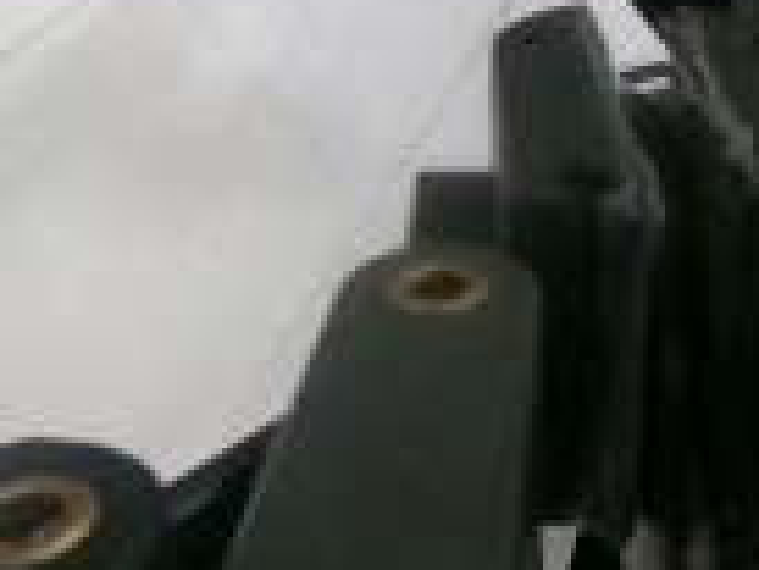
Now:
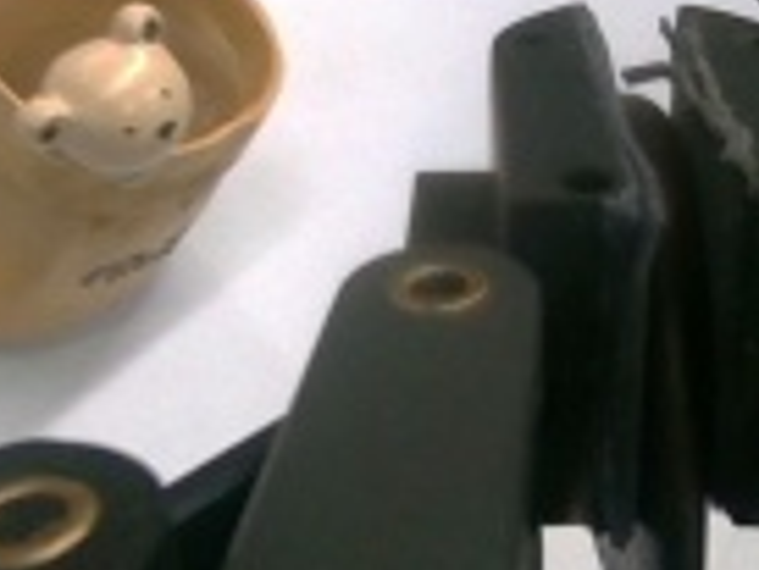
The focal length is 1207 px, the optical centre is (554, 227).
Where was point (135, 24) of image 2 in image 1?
out of view
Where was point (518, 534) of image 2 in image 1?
on the gripper
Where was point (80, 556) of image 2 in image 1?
on the gripper
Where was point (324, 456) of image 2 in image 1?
on the gripper
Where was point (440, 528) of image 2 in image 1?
on the gripper
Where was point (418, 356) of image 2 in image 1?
on the gripper
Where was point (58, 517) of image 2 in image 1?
on the gripper
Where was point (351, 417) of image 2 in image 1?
on the gripper
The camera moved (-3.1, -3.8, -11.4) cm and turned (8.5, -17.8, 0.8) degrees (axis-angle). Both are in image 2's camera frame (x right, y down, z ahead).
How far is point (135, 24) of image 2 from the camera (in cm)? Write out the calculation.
Same point in image 1: out of view, so can't triangulate
Depth by eye ≈ 23.1 cm
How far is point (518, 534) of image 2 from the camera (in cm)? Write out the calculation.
Same point in image 1: it moves with the camera, so can't triangulate
Depth by eye ≈ 6.2 cm
